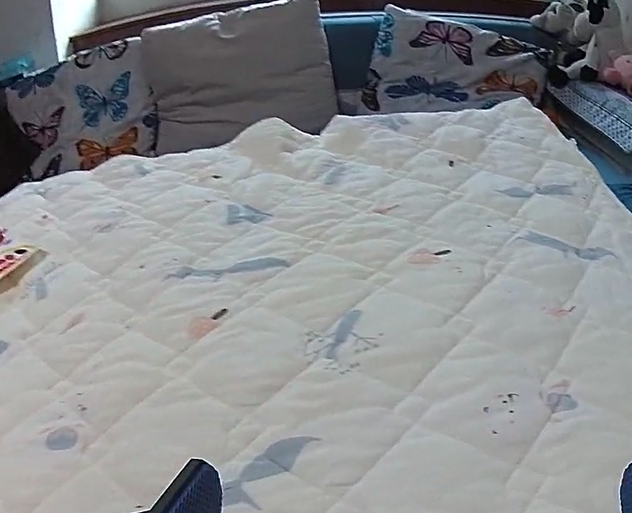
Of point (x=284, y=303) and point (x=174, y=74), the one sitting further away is point (x=174, y=74).
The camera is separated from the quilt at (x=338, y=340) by 32.0 centimeters.
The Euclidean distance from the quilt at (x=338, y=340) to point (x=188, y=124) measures 139.8 centimeters.
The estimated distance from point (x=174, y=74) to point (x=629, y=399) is 158.6 centimeters.
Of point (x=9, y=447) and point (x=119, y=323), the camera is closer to point (x=9, y=447).
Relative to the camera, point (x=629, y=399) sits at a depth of 24.9 centimeters.
